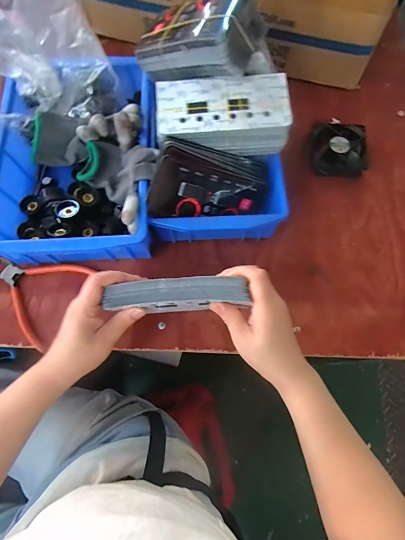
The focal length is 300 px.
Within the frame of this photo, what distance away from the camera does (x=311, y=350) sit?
0.393m

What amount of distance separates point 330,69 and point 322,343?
17.64 inches

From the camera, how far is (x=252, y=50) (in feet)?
1.165

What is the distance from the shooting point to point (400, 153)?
0.482m

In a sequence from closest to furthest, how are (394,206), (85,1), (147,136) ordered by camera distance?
(147,136) → (394,206) → (85,1)

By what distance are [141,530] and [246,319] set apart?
189mm

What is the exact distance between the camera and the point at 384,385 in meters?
1.019

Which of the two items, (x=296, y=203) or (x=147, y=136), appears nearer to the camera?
(x=147, y=136)

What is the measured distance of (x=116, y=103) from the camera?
1.419ft

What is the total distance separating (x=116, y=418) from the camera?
0.471 m

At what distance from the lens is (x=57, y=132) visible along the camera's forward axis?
0.415 meters

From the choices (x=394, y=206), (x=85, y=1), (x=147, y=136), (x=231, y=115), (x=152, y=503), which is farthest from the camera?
(x=85, y=1)

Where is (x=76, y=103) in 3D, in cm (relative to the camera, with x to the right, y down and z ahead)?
(-17.6, -23.1, 42.7)

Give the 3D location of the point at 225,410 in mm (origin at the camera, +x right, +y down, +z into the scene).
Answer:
(77, 480, 1024)

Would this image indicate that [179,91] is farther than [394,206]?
No

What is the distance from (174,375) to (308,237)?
76.7 centimetres

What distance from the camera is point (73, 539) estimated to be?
197mm

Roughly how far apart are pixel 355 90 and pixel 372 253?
301 millimetres

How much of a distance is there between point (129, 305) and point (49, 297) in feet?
0.610

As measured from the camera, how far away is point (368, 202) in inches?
17.93

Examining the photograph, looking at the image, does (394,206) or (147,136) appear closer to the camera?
(147,136)

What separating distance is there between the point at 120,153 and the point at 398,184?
0.415 m

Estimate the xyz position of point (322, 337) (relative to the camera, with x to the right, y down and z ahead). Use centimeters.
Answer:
(15.8, 8.9, 39.5)
